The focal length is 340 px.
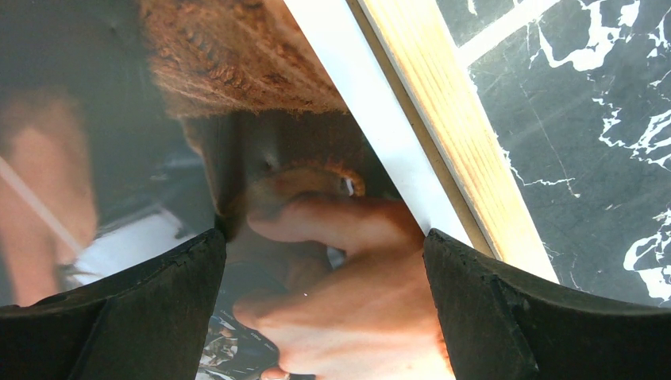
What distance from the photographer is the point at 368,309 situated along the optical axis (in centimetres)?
17.3

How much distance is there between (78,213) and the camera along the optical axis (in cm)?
13.8

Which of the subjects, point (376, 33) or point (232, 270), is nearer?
point (376, 33)

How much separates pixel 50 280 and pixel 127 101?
3.98 inches

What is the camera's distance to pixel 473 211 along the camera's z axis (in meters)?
0.14

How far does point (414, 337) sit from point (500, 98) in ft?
0.42

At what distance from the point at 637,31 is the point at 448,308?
114mm

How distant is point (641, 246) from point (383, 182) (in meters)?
0.13

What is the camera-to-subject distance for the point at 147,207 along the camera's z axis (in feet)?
0.46

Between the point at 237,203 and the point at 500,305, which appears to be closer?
the point at 500,305

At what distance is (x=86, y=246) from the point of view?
0.15 meters

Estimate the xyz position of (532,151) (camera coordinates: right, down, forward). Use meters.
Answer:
(0.079, -0.015, 0.138)

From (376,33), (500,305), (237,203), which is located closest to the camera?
(500,305)

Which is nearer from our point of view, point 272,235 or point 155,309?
point 155,309

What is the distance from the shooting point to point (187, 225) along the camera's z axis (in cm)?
14.4

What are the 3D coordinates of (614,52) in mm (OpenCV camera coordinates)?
(98, -48, 121)

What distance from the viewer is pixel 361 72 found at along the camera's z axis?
116 mm

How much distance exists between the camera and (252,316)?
0.17 metres

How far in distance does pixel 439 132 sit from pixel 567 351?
78mm

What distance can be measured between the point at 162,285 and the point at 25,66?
8.9cm

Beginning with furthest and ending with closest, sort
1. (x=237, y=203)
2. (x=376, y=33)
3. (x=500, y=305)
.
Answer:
(x=237, y=203), (x=376, y=33), (x=500, y=305)

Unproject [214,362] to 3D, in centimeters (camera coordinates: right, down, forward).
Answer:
(-6.8, 9.7, 18.9)

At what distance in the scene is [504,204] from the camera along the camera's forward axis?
0.14 meters
